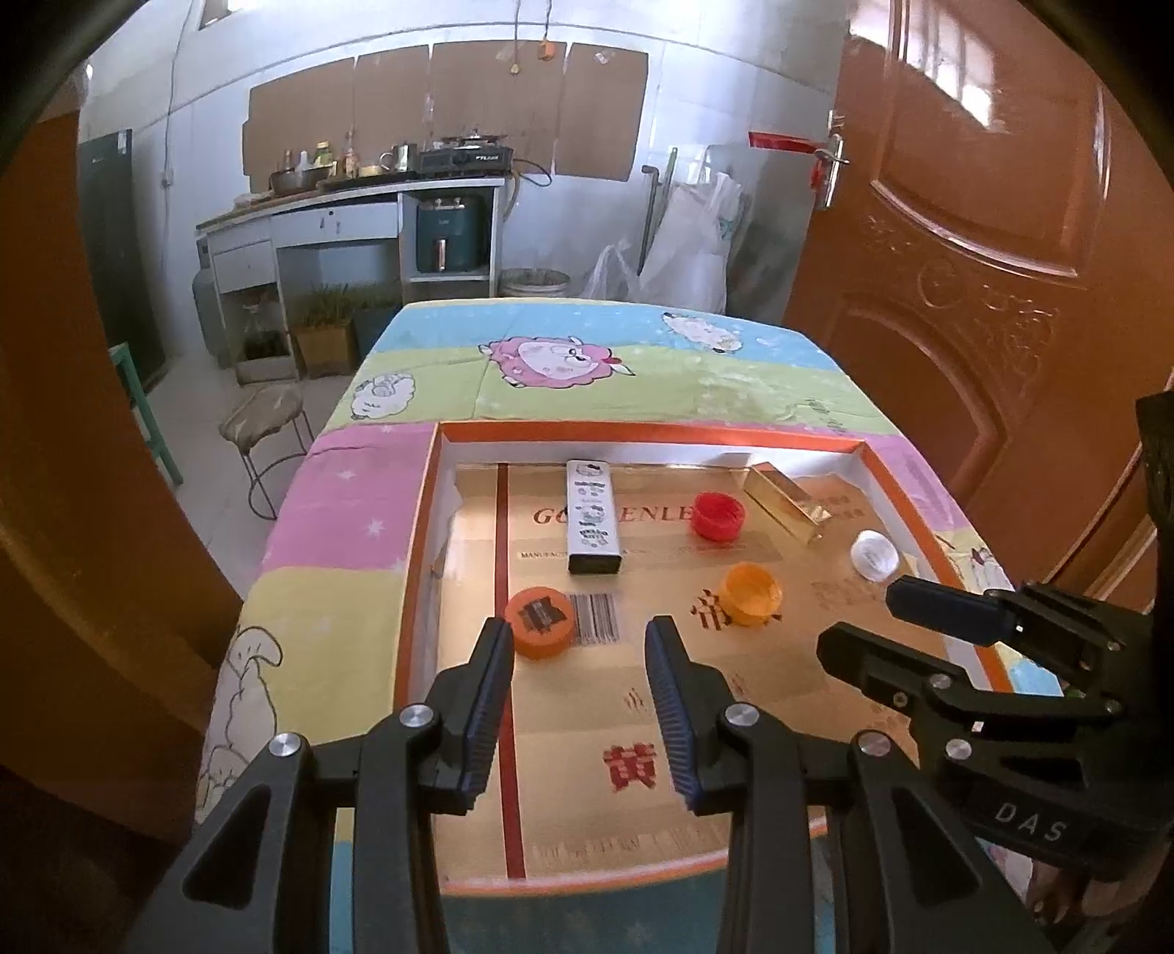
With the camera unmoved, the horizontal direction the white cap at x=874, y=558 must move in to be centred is left.
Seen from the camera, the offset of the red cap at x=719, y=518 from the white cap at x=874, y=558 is 94 mm left, 23 mm up and 20 mm forward.
